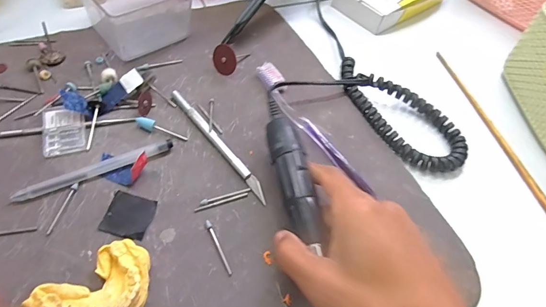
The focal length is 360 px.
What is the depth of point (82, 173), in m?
0.291
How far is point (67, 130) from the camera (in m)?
0.309
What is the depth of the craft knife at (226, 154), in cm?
32.3
